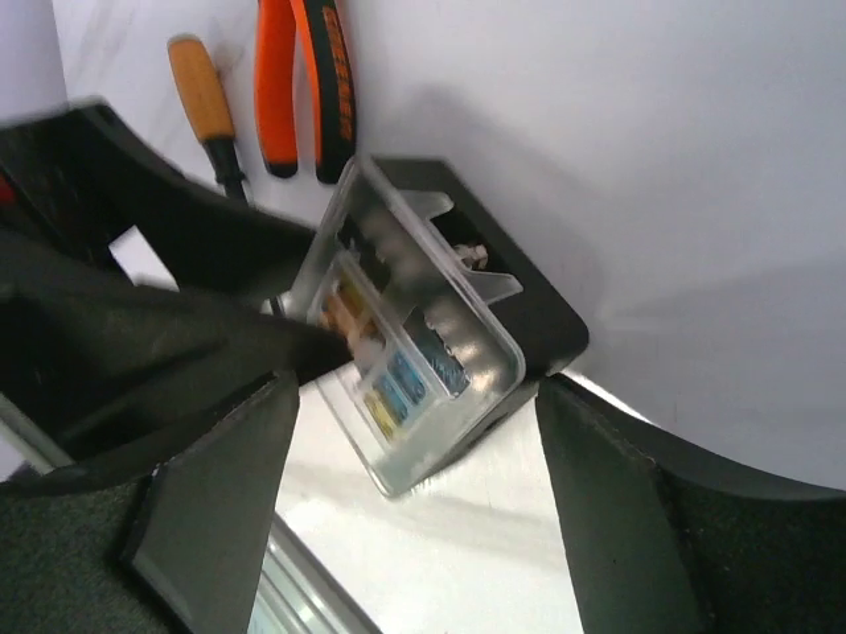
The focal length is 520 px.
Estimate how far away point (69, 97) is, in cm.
53.9
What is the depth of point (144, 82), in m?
0.37
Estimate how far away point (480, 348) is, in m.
0.14
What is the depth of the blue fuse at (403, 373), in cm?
17.0
